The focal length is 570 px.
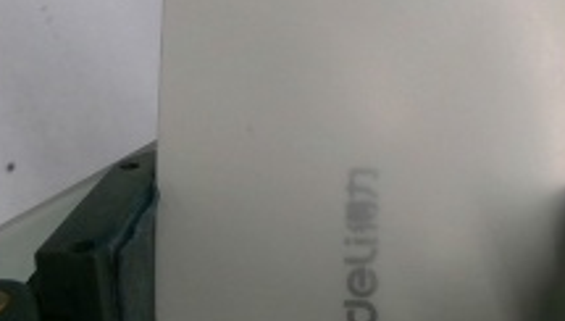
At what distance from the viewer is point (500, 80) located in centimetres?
8.7

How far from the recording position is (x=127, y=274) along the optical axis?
0.245 feet

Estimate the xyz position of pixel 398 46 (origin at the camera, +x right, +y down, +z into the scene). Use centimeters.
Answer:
(1.8, -1.8, 8.8)

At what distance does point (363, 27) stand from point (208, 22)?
0.024m

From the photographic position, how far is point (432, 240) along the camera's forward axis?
3.33 inches

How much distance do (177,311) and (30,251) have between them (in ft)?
0.123

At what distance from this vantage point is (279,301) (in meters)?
0.085

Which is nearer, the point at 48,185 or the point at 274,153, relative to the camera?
the point at 274,153

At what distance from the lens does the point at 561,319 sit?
3.27 inches

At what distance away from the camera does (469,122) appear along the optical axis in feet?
0.283

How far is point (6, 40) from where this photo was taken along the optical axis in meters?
0.178

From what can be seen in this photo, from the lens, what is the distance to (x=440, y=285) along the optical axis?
0.084 meters

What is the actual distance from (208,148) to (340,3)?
3.0 centimetres

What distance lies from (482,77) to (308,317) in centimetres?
4.5

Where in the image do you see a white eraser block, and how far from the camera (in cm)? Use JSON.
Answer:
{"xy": [361, 159], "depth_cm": 8.6}

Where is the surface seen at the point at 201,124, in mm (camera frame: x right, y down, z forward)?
(-12, -5, 89)

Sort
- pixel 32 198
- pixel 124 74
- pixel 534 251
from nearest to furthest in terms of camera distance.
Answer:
pixel 534 251
pixel 32 198
pixel 124 74

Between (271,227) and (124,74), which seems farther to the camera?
(124,74)
